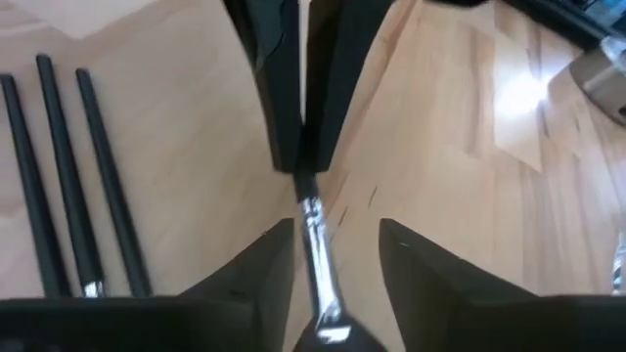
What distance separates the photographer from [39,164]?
113mm

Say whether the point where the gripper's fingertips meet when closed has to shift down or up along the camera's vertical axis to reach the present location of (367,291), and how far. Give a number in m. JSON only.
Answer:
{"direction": "down", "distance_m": 0.029}

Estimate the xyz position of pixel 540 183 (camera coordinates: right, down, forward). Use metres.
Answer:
(0.158, 0.004, 0.216)

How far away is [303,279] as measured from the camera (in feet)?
0.409

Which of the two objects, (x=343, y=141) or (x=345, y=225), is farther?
(x=343, y=141)

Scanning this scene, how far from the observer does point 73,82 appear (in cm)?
13.6

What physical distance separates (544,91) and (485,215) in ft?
0.663

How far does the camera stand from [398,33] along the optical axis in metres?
0.261

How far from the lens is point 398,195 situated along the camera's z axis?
0.166 metres

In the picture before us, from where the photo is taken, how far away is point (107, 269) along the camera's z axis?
104 millimetres

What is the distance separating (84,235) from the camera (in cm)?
10.6

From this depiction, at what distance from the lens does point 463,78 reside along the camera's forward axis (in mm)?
258

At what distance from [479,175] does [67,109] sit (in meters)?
0.218

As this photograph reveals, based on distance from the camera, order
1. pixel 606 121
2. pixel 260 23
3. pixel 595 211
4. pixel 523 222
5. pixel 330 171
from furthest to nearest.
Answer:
1. pixel 606 121
2. pixel 595 211
3. pixel 523 222
4. pixel 330 171
5. pixel 260 23

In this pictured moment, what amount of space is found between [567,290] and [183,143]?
0.699ft

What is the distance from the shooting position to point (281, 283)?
0.252 ft

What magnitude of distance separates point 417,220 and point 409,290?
0.278ft

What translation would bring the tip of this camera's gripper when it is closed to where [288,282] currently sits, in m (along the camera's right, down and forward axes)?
(-0.017, 0.010, -0.022)

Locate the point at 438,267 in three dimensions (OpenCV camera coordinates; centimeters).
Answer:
(2.8, 2.0, 7.0)

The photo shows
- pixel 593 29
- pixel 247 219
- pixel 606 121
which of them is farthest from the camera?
pixel 593 29

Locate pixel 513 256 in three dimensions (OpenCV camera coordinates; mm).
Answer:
(110, 43, 170)

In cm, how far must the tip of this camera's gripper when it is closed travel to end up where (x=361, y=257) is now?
3.6

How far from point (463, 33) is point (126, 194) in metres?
0.323

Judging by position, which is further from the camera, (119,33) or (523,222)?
(523,222)

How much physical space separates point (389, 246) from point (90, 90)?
0.137 meters

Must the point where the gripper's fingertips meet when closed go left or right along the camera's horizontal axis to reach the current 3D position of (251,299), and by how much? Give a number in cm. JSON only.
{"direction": "left", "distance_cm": 2.1}

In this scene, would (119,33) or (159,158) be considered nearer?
(159,158)
